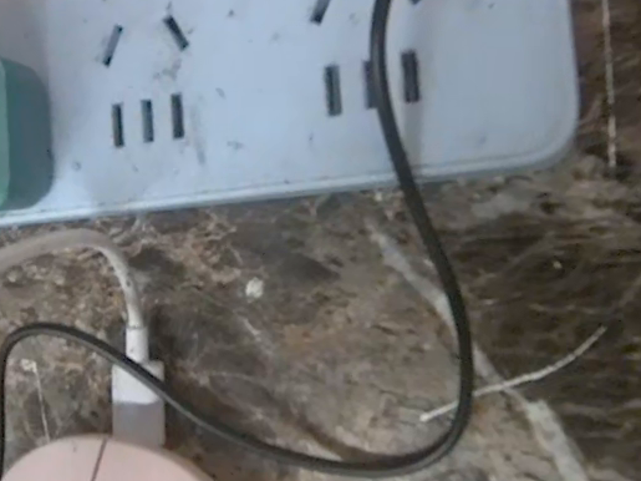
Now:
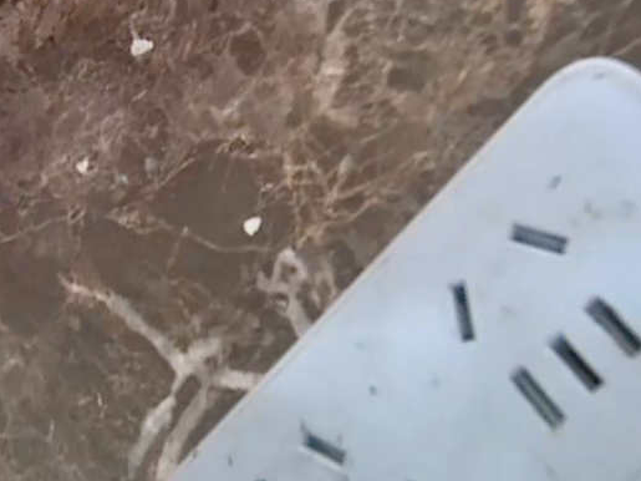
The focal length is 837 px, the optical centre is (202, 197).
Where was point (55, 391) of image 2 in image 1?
out of view
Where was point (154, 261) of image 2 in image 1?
out of view
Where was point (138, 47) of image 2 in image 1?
out of view
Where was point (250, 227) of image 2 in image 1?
out of view
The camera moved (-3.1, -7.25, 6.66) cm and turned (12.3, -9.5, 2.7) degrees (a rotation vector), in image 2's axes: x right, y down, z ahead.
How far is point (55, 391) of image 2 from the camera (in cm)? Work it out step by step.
In image 1: out of view, so can't triangulate
Depth ~ 20.1 cm
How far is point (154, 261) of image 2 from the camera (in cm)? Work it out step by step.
In image 1: out of view, so can't triangulate
Depth ~ 19.0 cm
